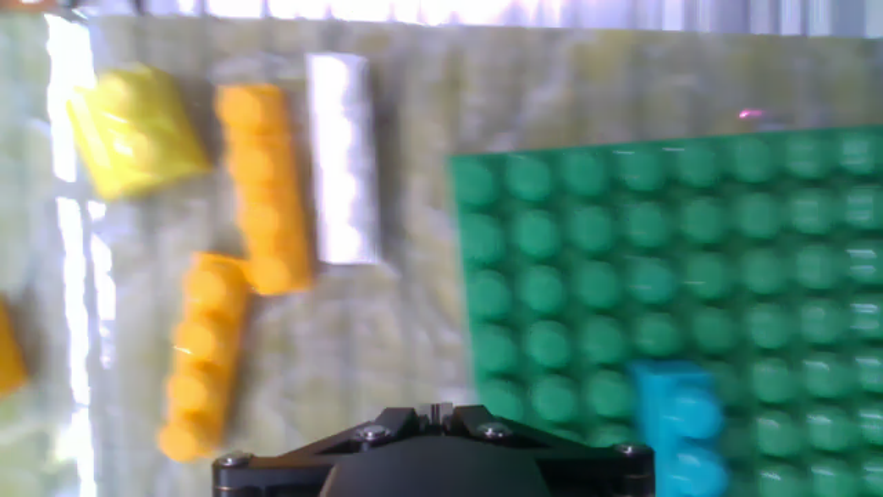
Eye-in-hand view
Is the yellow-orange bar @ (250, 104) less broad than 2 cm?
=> No.
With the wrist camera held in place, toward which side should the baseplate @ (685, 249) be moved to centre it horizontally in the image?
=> left
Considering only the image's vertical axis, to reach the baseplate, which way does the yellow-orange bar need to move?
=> down
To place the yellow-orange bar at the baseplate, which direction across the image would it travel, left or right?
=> right
